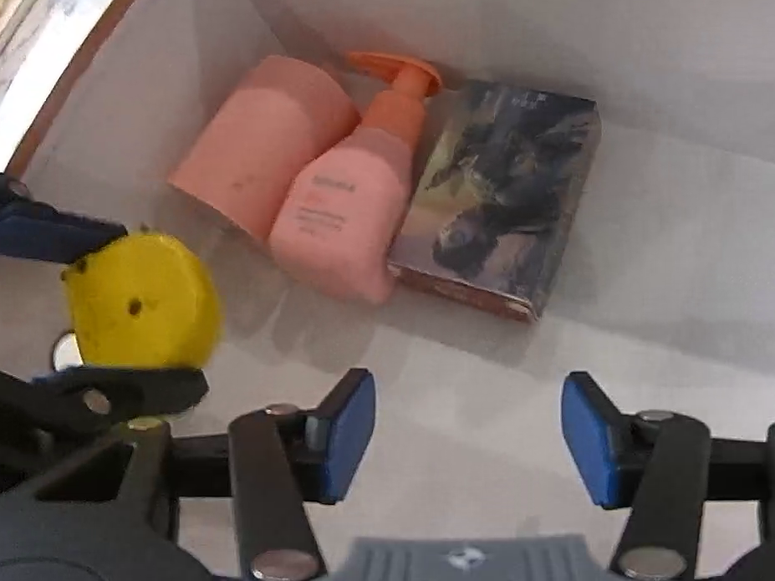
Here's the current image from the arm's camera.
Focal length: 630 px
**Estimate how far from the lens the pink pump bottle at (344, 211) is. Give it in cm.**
21.8 centimetres

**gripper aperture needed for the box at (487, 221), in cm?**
5.8 centimetres

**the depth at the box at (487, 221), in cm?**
22.2 centimetres

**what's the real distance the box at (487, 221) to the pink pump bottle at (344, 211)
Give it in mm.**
51 millimetres

